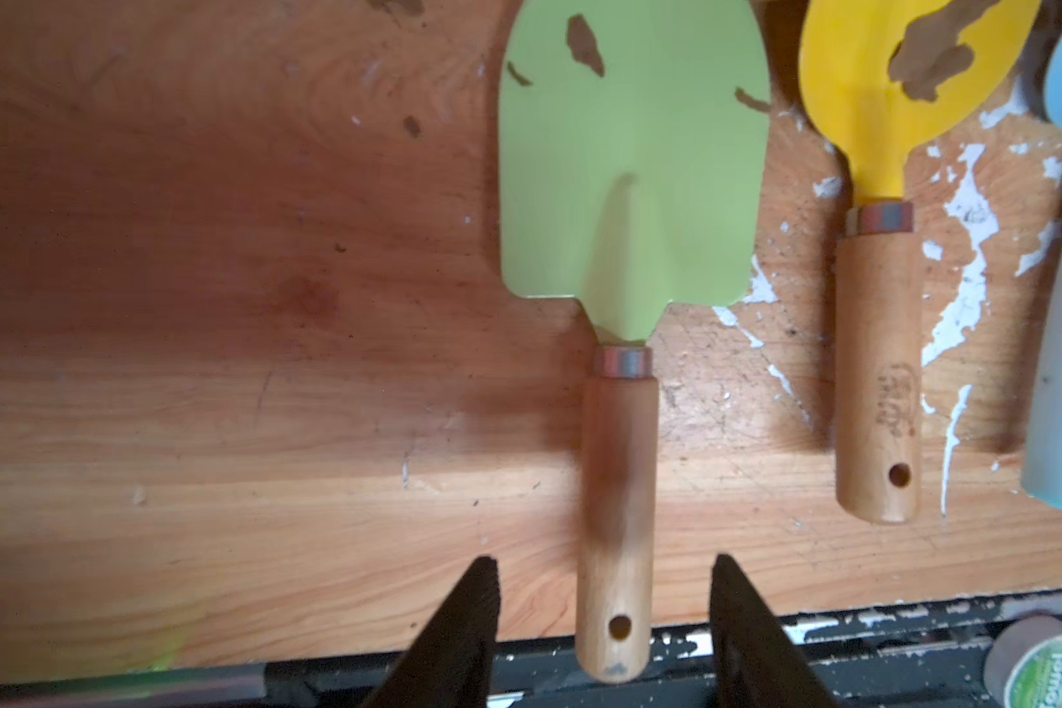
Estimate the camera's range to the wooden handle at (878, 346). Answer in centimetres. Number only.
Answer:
12.6
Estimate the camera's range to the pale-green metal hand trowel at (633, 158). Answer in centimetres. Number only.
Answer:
12.6
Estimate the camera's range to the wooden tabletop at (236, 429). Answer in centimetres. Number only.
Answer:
12.8
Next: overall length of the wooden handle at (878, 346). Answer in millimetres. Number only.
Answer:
79
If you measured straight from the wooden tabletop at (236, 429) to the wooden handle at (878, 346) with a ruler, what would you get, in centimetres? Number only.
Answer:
18.9
